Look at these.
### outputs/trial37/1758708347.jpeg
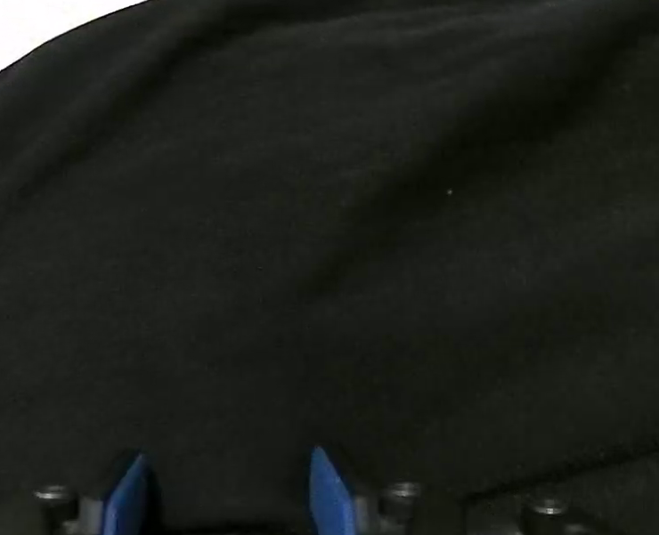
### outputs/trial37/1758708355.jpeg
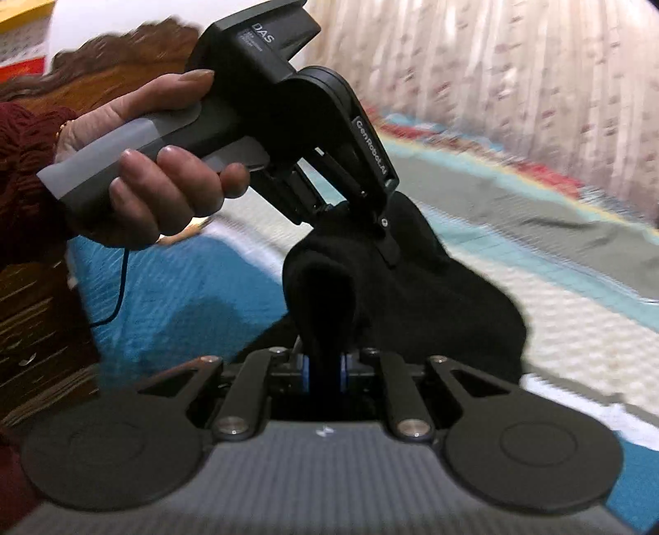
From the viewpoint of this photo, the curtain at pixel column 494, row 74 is 38.1 inches away.
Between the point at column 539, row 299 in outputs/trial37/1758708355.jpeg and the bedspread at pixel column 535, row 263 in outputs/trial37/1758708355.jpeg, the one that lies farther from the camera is the bedspread at pixel column 535, row 263 in outputs/trial37/1758708355.jpeg.
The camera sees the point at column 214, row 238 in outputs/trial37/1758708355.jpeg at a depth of 17.9 inches.
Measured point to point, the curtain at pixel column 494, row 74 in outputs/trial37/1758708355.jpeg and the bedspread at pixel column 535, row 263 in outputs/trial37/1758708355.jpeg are 39.2 inches apart.
